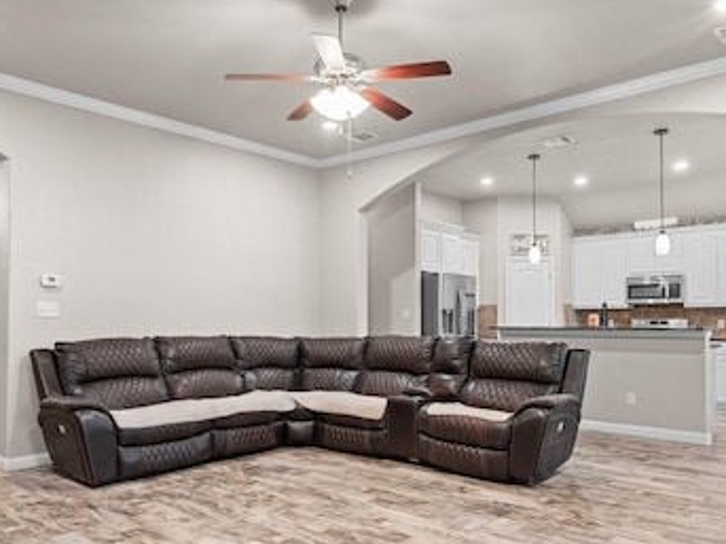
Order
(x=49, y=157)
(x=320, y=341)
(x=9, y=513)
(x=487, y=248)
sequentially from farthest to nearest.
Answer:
(x=487, y=248), (x=320, y=341), (x=49, y=157), (x=9, y=513)

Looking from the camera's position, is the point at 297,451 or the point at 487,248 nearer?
the point at 297,451

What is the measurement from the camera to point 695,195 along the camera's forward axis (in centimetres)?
821

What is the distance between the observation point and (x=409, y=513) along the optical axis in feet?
11.5

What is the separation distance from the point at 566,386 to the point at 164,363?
3.24m

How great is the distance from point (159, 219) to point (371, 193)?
2177 mm

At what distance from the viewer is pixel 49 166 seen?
498cm

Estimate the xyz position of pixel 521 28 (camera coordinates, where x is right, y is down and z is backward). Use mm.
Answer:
(971, -1467, -4007)

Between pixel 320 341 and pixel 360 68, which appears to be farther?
pixel 320 341

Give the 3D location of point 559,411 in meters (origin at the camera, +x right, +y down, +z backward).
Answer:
(1.34, 0.96, -4.19)

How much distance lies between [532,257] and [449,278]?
3.58ft

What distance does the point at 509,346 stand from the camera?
499 cm

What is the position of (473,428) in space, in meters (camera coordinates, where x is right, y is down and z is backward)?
(0.77, 1.11, -4.30)

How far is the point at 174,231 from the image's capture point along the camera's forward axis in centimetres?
577

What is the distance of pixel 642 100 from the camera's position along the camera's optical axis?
4801 millimetres

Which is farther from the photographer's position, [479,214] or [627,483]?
[479,214]

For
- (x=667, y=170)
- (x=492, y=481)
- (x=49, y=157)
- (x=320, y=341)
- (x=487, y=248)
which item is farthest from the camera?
(x=487, y=248)

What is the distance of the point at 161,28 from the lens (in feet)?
13.2

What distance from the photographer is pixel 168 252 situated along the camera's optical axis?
570 centimetres

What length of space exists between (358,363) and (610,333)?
2650 millimetres

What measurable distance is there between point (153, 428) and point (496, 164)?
4.87 m

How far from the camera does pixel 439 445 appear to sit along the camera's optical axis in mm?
4497

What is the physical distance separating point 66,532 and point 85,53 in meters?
3.07
